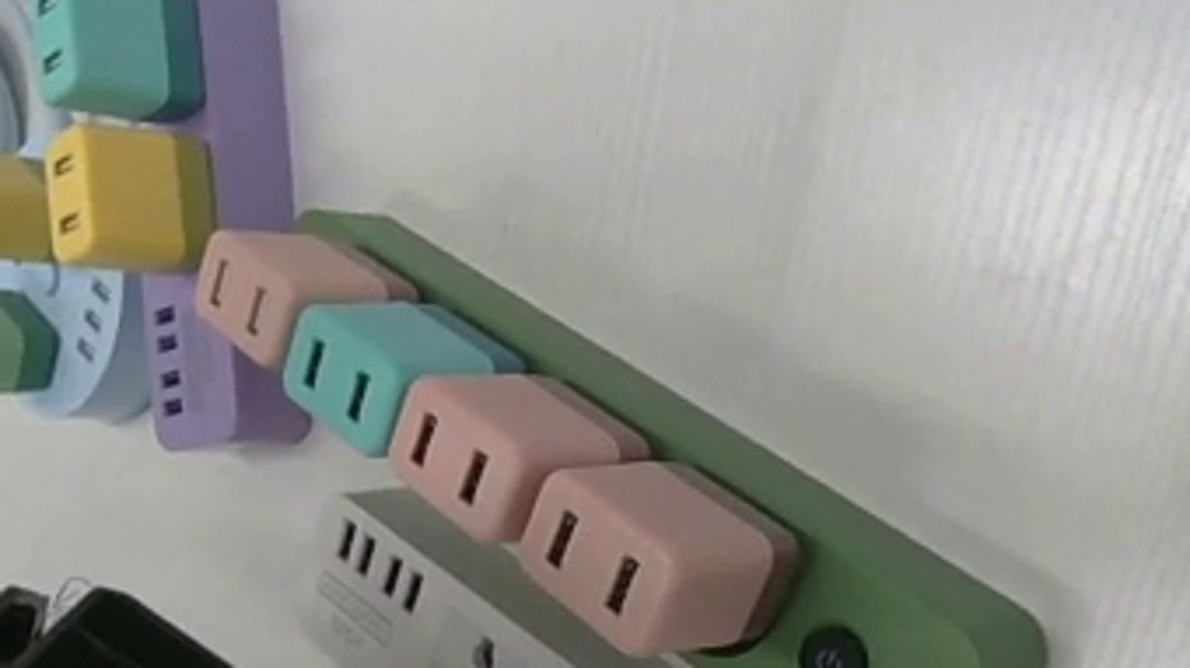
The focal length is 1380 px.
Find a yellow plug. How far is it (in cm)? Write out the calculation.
Position in the image: (131, 190)
Edges: (50, 195), (211, 195)
Size in pixels = 211 - 50 = 161 px
Real size ≈ 4.8 cm
Depth = focal length * real size / size in pixels = 1380 * 4.8 / 161 = 41.1 cm
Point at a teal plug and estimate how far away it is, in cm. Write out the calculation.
Position in the image: (117, 33)
Edges: (36, 41), (201, 41)
Size in pixels = 201 - 36 = 165 px
Real size ≈ 4.9 cm
Depth = focal length * real size / size in pixels = 1380 * 4.9 / 165 = 41.0 cm
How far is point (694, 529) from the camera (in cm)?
27.6
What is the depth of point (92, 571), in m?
0.565
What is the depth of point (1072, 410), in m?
0.284
